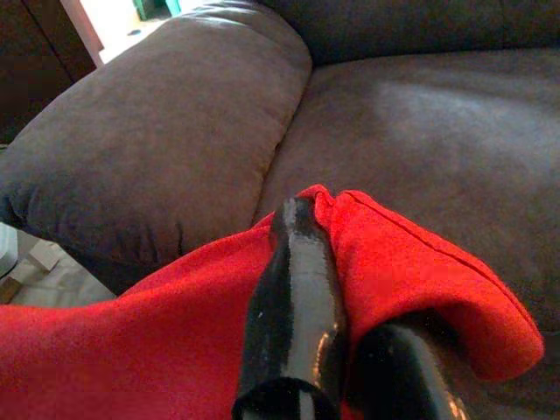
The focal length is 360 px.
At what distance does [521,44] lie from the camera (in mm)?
607

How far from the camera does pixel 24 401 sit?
13.1 centimetres

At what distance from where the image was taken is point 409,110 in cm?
47.9

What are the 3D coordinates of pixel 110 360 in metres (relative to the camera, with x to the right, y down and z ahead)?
(-0.060, 0.055, 0.122)

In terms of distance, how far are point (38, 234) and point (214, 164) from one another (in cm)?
19.6

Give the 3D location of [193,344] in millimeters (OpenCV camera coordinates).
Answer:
(-27, 44, 108)

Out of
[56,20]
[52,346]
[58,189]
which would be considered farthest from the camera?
[56,20]

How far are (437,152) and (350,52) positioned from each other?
337mm

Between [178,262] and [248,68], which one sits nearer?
[178,262]

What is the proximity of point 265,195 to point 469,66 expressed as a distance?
1.321 ft

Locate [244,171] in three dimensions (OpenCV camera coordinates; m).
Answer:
(-0.042, -0.037, 0.404)

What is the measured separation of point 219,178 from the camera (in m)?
0.370

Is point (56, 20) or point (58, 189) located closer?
point (58, 189)

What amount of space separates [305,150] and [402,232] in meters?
0.409

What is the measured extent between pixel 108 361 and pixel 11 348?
0.160ft

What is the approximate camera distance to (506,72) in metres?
0.528

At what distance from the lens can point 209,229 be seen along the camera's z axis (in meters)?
0.350

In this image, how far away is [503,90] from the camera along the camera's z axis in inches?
19.12

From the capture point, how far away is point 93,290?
92.7 centimetres

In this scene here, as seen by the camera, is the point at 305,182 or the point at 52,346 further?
the point at 305,182

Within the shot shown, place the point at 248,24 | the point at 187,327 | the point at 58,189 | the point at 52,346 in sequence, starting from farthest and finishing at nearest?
the point at 248,24, the point at 58,189, the point at 52,346, the point at 187,327

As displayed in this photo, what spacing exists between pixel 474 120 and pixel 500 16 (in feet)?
0.941

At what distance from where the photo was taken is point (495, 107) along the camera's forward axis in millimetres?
456
